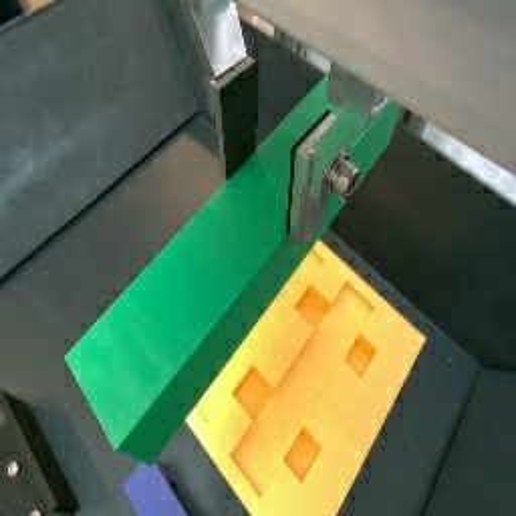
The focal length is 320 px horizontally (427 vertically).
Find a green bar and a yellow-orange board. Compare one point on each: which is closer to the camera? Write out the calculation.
Green bar: at (142, 367), depth ≈ 11.4 cm
Yellow-orange board: at (291, 422), depth ≈ 32.7 cm
Compare the depths: 11.4 < 32.7
Closer to the camera: green bar
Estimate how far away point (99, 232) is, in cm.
47.8
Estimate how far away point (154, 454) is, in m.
0.13
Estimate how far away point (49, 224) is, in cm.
46.6
